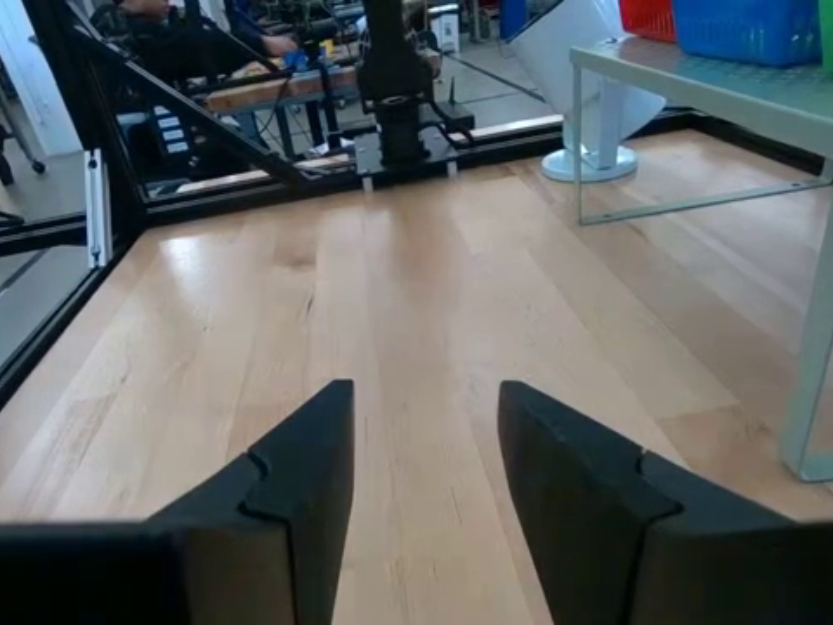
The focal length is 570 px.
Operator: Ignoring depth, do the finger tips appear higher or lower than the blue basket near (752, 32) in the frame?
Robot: lower
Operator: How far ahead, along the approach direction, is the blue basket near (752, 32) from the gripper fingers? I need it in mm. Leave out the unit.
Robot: 214
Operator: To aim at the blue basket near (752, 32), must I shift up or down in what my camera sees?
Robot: up
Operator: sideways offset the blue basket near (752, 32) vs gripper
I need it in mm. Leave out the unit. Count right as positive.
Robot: +174
